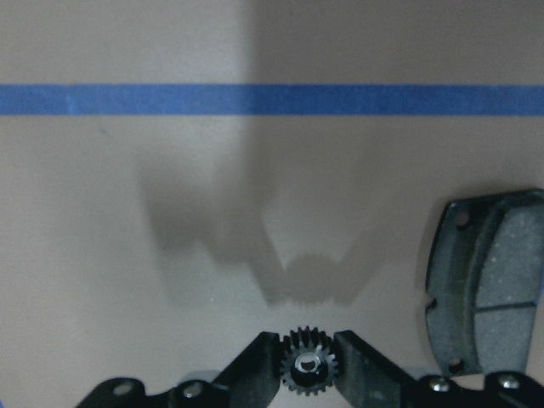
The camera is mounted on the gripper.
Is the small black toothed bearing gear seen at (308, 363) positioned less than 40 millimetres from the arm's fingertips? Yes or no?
Yes.
